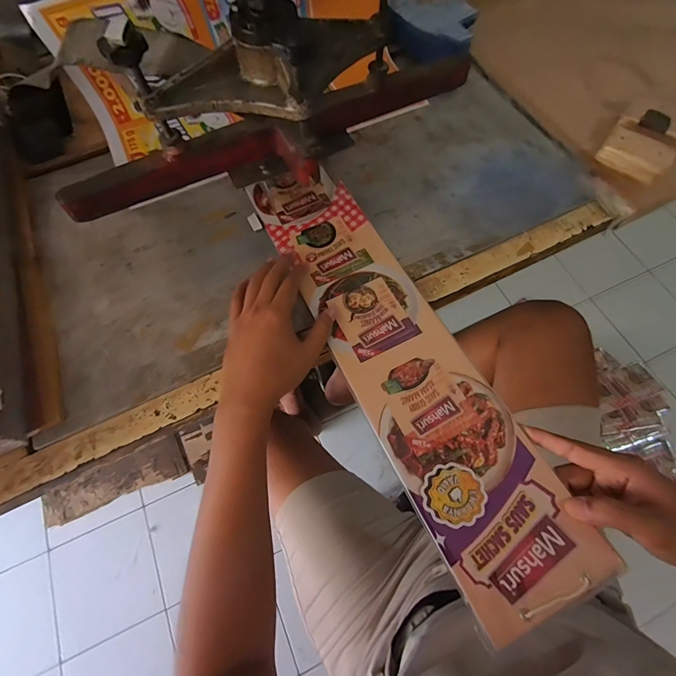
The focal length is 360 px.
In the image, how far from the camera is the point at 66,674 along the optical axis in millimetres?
1039

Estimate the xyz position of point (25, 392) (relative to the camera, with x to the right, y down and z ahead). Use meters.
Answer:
(-0.332, 0.058, 0.378)

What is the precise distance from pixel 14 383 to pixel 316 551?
17.05 inches

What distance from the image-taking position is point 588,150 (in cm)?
52.0

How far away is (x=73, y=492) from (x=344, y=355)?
4.311 ft

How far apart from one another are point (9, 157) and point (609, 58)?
94.3 cm

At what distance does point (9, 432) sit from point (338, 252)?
39.0 cm

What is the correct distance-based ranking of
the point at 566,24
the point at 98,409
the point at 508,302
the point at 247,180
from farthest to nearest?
the point at 508,302
the point at 566,24
the point at 247,180
the point at 98,409

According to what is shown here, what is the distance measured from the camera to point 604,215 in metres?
0.477

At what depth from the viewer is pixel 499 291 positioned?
4.825ft

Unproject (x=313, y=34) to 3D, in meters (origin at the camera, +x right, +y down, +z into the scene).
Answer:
(-0.023, -0.285, 0.334)

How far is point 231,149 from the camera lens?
1.276 feet

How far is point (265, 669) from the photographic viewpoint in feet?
1.052

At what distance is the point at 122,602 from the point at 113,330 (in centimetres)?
132.2

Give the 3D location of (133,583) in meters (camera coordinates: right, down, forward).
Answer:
(-0.735, 0.883, 1.277)

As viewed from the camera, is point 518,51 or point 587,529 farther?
point 518,51

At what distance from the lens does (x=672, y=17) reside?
61.2 centimetres

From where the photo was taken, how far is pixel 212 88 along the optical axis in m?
0.335

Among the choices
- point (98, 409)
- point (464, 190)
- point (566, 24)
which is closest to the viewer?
point (98, 409)

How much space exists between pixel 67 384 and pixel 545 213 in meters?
0.621

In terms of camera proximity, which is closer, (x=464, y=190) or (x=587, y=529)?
(x=587, y=529)

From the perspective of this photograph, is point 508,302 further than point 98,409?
Yes

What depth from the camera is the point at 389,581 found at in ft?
1.601
